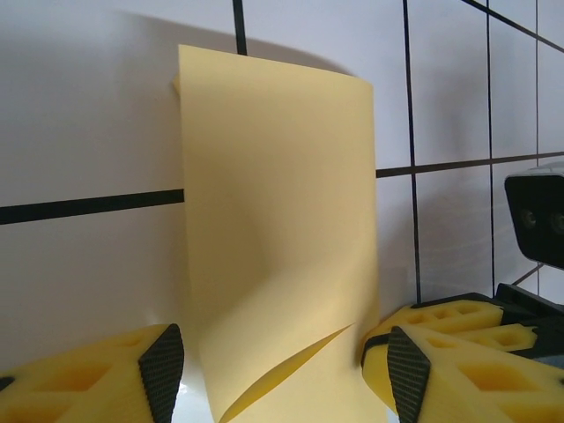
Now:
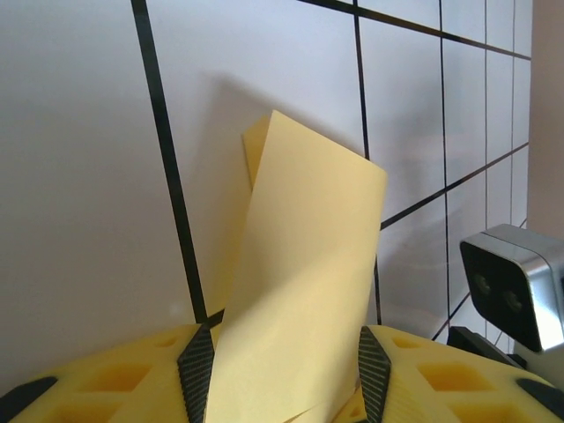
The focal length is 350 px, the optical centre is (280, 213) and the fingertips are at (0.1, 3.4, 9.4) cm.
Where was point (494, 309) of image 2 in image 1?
[539, 242]
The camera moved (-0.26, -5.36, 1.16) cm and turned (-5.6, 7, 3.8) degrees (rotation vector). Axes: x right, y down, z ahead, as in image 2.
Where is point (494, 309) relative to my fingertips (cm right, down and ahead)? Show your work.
In image 1: (539, 242)
Lens distortion: small
Without the rotation = (539, 242) rotated by (5.6, -7, -3.8) degrees = (478, 192)
Parallax in y = 192 − 309 = -117 px
Pixels from centre = 192 − 213 = -21 px
Depth = (focal length × move down − pixels from centre × move ahead) ÷ parallax = (350 × (-5.36) − (-21) × 1.16) ÷ (-117) = (-1876 − (-24.36)) ÷ (-117) = -1851.64 ÷ (-117) = 15.8 cm
Right of the camera ≈ 9.8 cm
Down from the camera ≈ 4.4 cm
From the fingertips = (right, down, depth) − fingertips = (9.8, 4.4, 15.8) − (0.1, 3.4, 9.4) = (9.7, 1.0, 6.4) cm
Between the fingers? no
